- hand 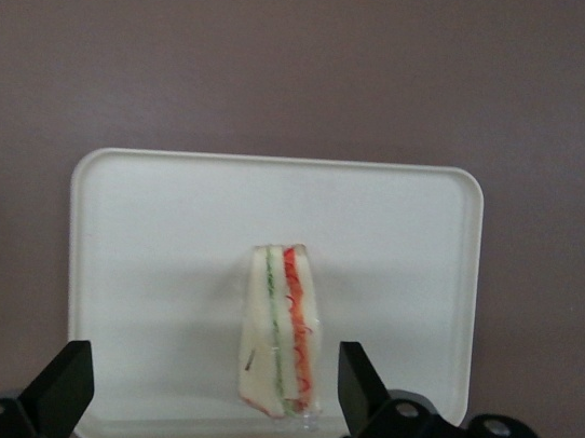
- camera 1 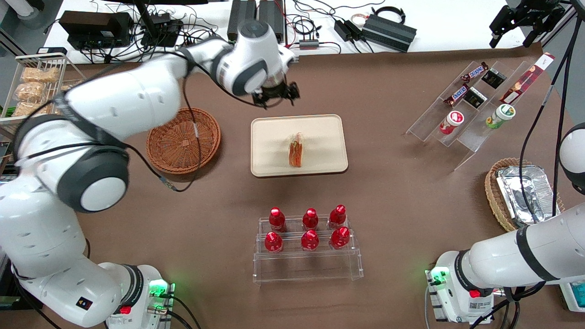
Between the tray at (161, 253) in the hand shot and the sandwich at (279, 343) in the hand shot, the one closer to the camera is the sandwich.
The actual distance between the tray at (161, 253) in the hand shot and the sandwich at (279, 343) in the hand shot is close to 13 centimeters.
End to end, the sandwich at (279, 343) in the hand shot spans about 14 centimeters.
